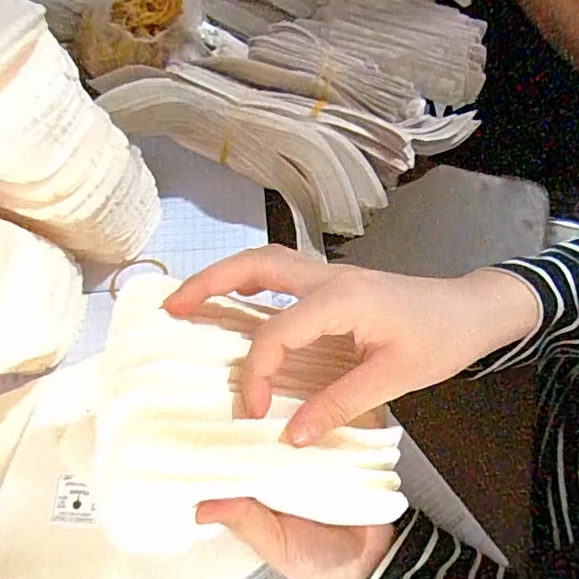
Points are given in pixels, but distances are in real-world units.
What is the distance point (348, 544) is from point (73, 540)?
6.56 inches

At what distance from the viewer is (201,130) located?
0.417m

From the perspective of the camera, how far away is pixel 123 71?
42.8 centimetres

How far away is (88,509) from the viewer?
0.325 m

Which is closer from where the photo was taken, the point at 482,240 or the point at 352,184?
the point at 352,184

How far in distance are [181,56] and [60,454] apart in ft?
1.117

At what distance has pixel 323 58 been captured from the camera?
45.7 cm

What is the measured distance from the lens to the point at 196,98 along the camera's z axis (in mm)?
414

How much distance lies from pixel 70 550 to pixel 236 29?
0.456 m

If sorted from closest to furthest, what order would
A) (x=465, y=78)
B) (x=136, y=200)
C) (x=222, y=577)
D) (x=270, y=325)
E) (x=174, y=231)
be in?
(x=270, y=325) → (x=222, y=577) → (x=136, y=200) → (x=174, y=231) → (x=465, y=78)

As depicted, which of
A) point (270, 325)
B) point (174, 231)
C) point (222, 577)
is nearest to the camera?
point (270, 325)

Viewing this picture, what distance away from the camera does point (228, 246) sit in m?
0.425

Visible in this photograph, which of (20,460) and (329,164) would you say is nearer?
(20,460)

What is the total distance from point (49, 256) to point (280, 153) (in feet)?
0.610

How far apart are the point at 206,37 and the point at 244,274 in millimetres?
312

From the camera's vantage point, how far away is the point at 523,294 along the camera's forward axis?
0.906ft

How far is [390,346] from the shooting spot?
0.807 ft

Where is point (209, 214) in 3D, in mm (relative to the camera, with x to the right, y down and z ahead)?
(-67, -62, 440)

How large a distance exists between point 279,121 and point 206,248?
114mm

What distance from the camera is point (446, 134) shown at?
453 mm

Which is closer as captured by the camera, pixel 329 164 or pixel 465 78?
pixel 329 164

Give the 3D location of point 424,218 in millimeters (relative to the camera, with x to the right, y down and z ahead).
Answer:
(118, -62, 463)

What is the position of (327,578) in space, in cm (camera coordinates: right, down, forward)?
(2.1, 15.6, 28.4)
